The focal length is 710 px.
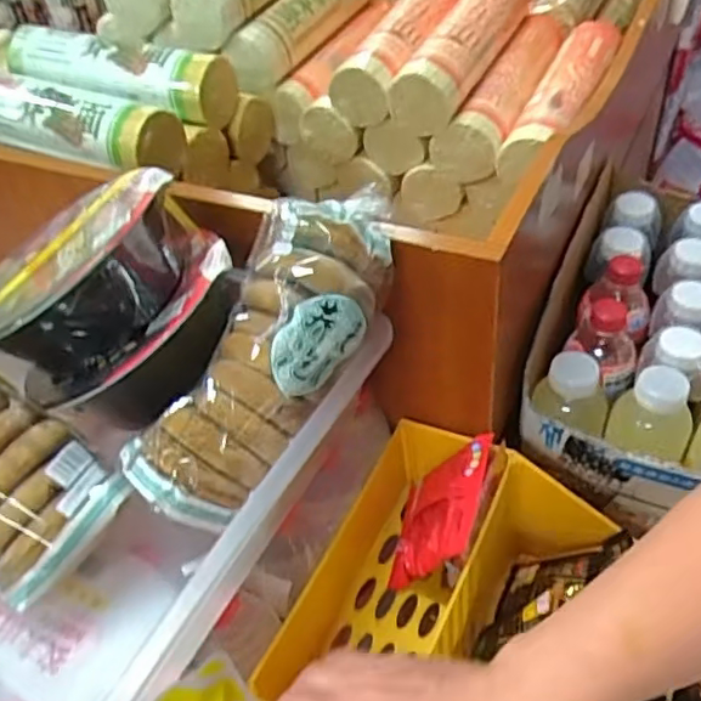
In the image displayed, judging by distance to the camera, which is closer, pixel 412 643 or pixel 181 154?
pixel 412 643

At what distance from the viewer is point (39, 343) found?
454mm

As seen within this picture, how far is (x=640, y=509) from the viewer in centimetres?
60.2

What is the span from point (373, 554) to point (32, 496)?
11.03 inches

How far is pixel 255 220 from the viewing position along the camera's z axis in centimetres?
51.5

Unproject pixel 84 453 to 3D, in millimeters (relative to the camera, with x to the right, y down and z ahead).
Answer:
(-159, 62, 423)

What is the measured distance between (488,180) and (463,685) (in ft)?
1.620

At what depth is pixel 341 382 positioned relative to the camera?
1.469 feet

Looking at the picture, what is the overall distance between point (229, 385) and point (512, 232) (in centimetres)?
20.7

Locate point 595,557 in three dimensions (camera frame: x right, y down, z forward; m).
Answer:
(0.197, 0.166, 0.561)

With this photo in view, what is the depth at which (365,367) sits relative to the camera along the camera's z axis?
457 mm

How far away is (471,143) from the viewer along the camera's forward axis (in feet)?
2.141

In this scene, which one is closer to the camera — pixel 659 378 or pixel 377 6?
pixel 659 378

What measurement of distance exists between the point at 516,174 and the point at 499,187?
0.131 ft

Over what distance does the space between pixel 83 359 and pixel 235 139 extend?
0.342 metres

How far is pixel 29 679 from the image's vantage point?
1.365ft

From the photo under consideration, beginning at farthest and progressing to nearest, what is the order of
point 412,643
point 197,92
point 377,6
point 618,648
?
point 377,6, point 197,92, point 412,643, point 618,648

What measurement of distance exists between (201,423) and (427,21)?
0.501 metres

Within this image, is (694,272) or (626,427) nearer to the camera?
(626,427)

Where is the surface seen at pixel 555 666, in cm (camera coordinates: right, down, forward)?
(9.0, 13.8, 30.3)

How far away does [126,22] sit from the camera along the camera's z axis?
71.8cm

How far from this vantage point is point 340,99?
68.6cm

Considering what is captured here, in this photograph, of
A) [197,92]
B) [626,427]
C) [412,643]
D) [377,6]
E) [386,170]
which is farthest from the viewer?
[377,6]
